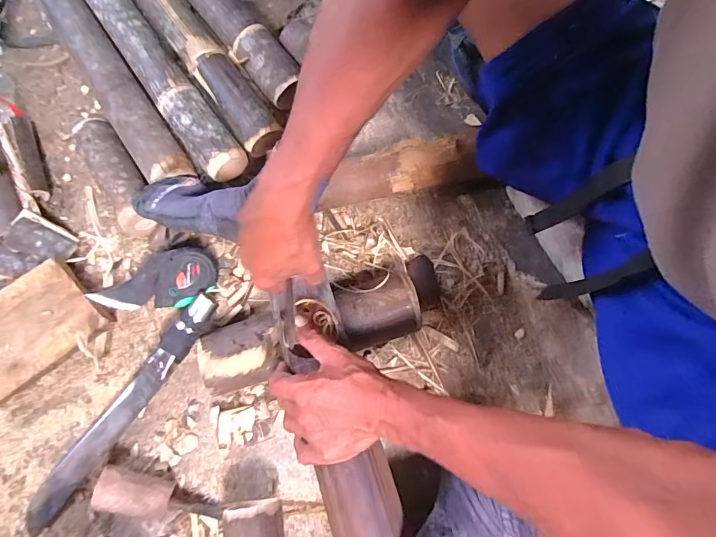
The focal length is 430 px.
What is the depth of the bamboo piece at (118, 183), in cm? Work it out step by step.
Endpoints: (84, 119), (149, 234)
Actual size ≈ 19.2 cm
Apparent size = √((149 - 84)² + (234 - 119)²) = 132 px
Distance from the camera = focal length · actual size / apparent size = 430 · 19.2 / 132 = 62.5 cm
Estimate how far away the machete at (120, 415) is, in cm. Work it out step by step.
Endpoints: (213, 298), (27, 530)
Actual size ≈ 36.2 cm
Apparent size = √((213 - 27)² + (530 - 298)²) = 297 px
Distance from the camera = focal length · actual size / apparent size = 430 · 36.2 / 297 = 52.4 cm
